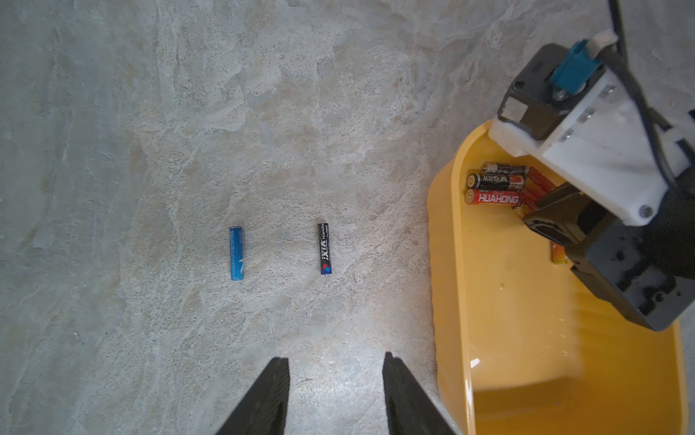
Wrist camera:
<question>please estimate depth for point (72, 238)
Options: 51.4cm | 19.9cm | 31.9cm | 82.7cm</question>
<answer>19.9cm</answer>
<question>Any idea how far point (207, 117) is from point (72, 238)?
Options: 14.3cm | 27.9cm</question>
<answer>14.3cm</answer>
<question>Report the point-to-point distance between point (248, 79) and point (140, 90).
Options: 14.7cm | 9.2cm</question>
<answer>9.2cm</answer>
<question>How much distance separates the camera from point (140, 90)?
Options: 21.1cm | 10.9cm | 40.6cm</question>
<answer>21.1cm</answer>
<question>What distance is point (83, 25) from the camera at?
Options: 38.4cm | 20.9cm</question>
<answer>20.9cm</answer>
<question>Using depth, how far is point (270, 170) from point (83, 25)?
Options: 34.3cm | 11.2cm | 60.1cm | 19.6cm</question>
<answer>19.6cm</answer>
